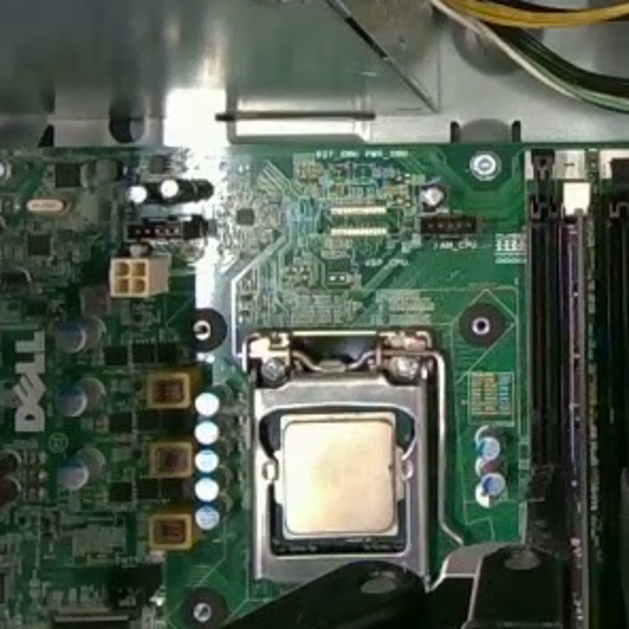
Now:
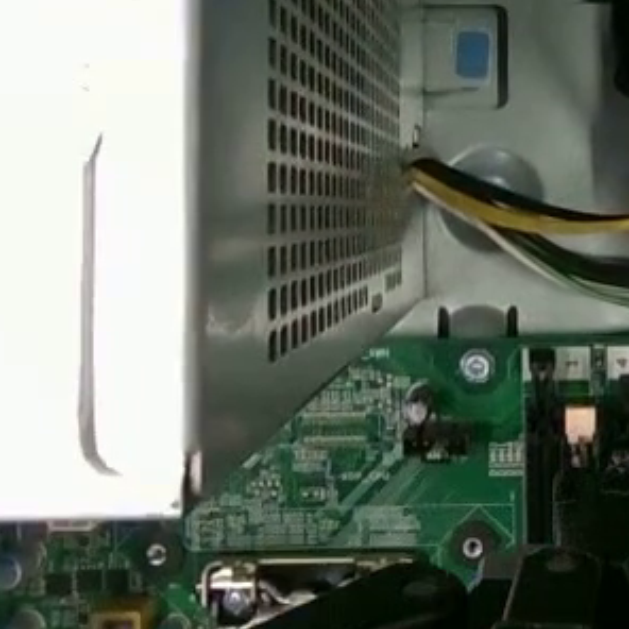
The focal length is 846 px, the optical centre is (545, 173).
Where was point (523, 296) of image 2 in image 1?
[526, 112]
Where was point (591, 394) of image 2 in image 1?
[586, 184]
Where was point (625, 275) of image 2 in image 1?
[616, 84]
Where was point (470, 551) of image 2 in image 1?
[479, 329]
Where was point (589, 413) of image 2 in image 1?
[584, 189]
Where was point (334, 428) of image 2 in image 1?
[358, 220]
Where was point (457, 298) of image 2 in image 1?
[467, 113]
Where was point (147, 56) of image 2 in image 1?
out of view
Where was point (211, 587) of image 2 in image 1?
[250, 356]
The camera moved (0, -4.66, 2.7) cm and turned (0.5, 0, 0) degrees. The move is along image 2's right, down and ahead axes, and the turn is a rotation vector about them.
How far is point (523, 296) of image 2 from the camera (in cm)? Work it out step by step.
Same point in image 1: (526, 112)
Lens distortion: small
Without the rotation = (526, 112) rotated by (-0.5, 0, 0) degrees = (526, 119)
Disparity in y = 119 - 296 = -177 px
Pixels from centre = 119 - 173 = -54 px
Depth = (focal length * move down - pixels from centre * move ahead) / disparity = (846 * (-4.66) - (-54) * 2.7) / (-177) = (-3942.36 - (-145.8)) / (-177) = -3796.56 / (-177) = 21.4 cm
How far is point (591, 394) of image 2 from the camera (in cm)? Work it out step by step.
Same point in image 1: (586, 184)
Lens distortion: small
Without the rotation = (586, 184) rotated by (-0.5, 0, 0) degrees = (586, 191)
Disparity in y = 191 - 394 = -203 px
Pixels from centre = 191 - 173 = 18 px
Depth = (focal length * move down - pixels from centre * move ahead) / disparity = (846 * (-4.66) - 18 * 2.7) / (-203) = (-3942.36 - 48.6) / (-203) = -3990.96 / (-203) = 19.7 cm
